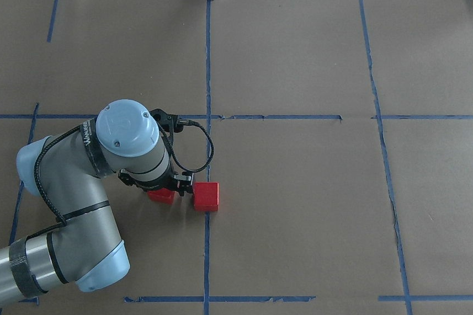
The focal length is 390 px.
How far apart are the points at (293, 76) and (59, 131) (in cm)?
56.4
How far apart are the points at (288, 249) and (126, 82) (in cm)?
54.0
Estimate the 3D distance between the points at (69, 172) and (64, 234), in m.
0.085
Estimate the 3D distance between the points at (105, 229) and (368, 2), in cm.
90.4
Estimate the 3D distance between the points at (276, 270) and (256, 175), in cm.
20.6
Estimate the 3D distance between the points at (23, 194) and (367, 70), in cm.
84.2
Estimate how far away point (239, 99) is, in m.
0.911
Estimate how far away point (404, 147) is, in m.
0.874
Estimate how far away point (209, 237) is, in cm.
79.6
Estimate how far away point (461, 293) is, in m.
0.765
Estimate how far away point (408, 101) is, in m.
0.917
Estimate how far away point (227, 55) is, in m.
0.959
